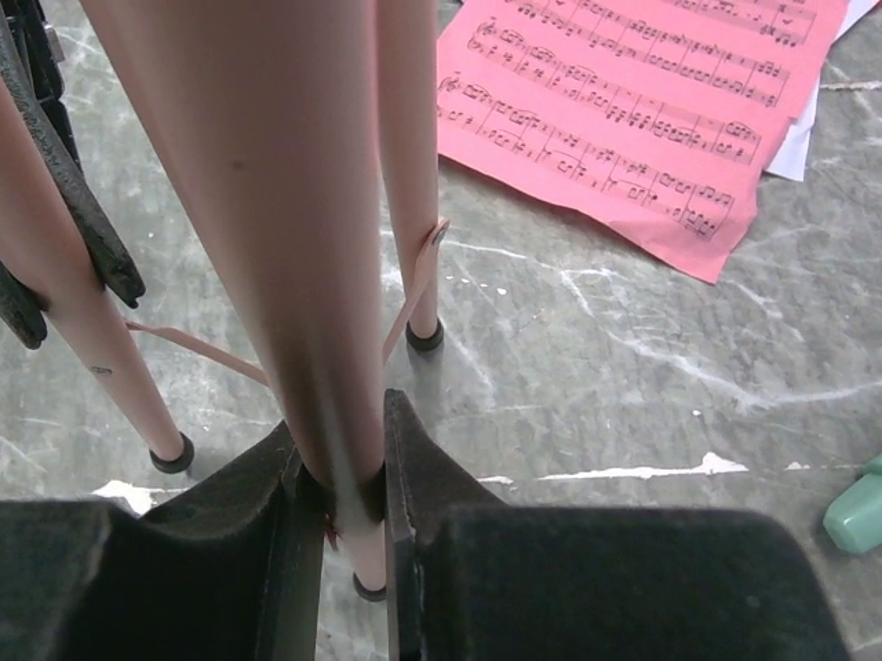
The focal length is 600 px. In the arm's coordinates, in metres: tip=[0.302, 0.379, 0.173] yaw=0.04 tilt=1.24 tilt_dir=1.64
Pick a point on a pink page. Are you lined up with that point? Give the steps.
Pink page: pixel (618, 102)
Spot straight below the gripper: (355, 402)
Error right in the picture ≈ 0.137 m
Error up in the picture ≈ 0.220 m
Picture right, in the arm's axes = (cos(yaw), sin(yaw)) = (cos(0.04), sin(0.04)) = (0.999, 0.040)
Picture up, in the arm's axes = (-sin(yaw), cos(yaw)) = (-0.040, 0.999)
Move = error right × picture right + error up × picture up = 0.137 × (0.999, 0.040) + 0.220 × (-0.040, 0.999) = (0.128, 0.225) m
Target = tip + move = (0.302, 0.379) + (0.128, 0.225) = (0.430, 0.604) m
Distance to move = √(0.128² + 0.225²) = 0.259 m
Lined up (within 0.02 m)? 0.259 ≥ 0.02, so no
